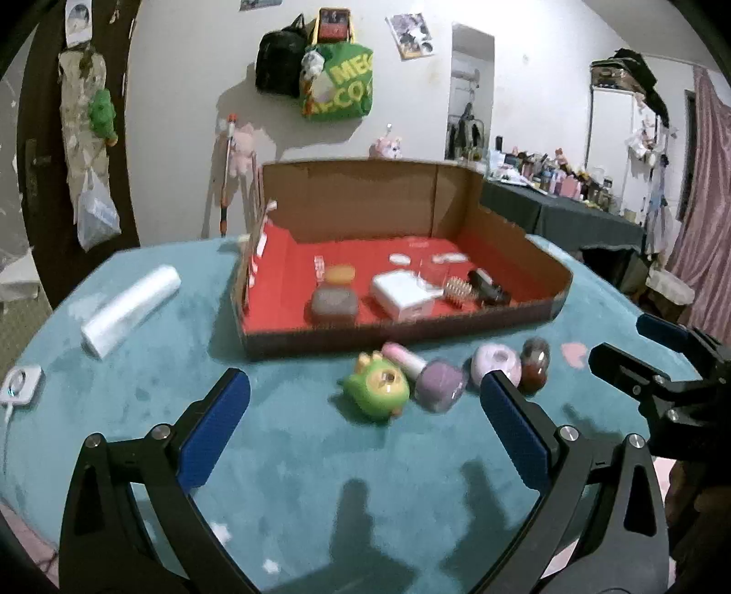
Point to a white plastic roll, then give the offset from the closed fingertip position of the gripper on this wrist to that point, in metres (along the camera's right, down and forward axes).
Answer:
(130, 311), offset (-0.259, -0.012, 0.106)

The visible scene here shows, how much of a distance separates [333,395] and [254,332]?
3.08 inches

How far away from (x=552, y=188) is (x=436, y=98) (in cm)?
84.0

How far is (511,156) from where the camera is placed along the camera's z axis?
1.325m

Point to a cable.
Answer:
(18, 386)

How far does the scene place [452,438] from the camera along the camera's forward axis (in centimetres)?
17.4

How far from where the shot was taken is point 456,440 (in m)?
0.173

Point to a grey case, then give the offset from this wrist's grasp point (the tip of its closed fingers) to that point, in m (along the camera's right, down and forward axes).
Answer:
(334, 304), offset (-0.028, -0.022, 0.146)

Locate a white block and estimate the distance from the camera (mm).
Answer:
(402,295), 280 mm

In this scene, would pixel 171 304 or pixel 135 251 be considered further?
pixel 135 251

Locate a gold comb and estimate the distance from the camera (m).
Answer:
(458,290), 0.307 m

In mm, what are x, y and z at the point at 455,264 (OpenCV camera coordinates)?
(142, -41, 415)

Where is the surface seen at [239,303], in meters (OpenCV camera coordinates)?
(-0.095, 0.009, 0.202)

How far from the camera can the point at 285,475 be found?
145mm

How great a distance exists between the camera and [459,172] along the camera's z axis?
0.431 m

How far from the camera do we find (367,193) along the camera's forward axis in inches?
16.88

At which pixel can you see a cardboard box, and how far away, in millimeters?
(544, 304), 261 millimeters

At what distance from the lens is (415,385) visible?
207mm

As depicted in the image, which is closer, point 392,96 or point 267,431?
point 267,431

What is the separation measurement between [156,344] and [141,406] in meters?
0.082

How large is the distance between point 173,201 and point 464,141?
161.3cm

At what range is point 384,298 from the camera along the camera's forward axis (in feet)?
0.943

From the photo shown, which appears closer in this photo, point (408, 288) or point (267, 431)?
point (267, 431)
